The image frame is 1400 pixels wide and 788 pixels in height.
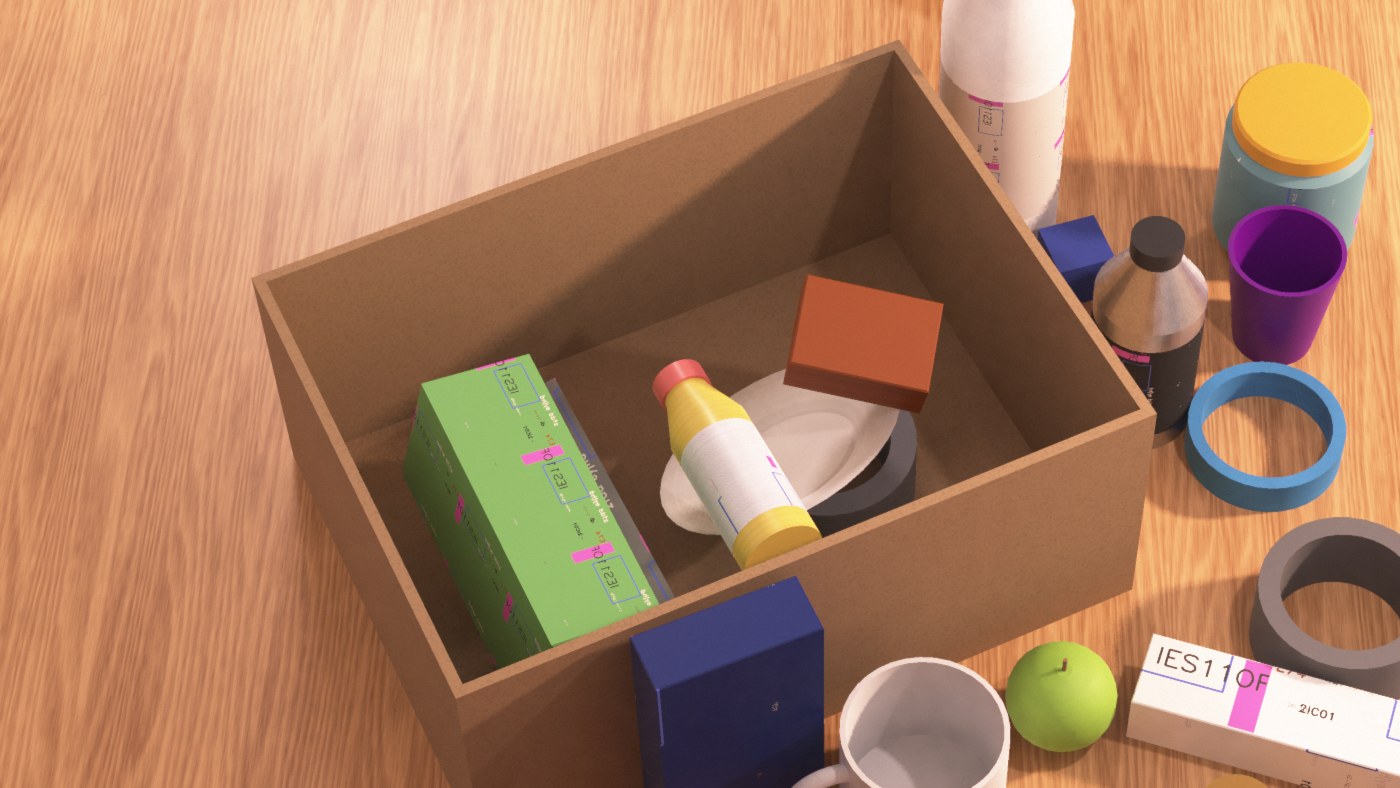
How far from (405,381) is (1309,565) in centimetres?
53.4

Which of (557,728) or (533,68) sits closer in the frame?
(557,728)

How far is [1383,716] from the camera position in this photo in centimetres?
170.1

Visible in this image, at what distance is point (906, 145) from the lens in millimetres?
1866

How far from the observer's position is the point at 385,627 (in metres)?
1.750

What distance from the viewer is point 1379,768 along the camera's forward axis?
1.682 m

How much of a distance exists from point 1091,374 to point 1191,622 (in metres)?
0.170

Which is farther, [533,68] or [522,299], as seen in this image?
[533,68]

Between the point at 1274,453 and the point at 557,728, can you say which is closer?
the point at 557,728

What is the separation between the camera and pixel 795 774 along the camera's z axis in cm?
169.6

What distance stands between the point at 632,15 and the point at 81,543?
520 mm

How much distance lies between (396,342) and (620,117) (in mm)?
279

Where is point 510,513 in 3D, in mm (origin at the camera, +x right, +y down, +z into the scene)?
(-99, 62, 1645)

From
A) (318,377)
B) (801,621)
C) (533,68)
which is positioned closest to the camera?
(801,621)

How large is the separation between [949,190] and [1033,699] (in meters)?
0.310

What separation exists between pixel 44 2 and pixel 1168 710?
908 mm

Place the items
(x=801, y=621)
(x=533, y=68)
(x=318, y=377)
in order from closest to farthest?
(x=801, y=621), (x=318, y=377), (x=533, y=68)

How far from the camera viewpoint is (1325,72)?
188.5cm

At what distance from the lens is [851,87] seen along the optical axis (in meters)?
1.833

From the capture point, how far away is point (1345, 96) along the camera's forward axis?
6.146 ft

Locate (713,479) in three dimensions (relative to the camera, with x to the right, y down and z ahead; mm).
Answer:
(7, 45, 1676)

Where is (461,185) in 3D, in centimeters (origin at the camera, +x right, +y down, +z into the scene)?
(-15.1, -13.2, 199.7)

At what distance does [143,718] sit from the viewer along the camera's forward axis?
5.809ft
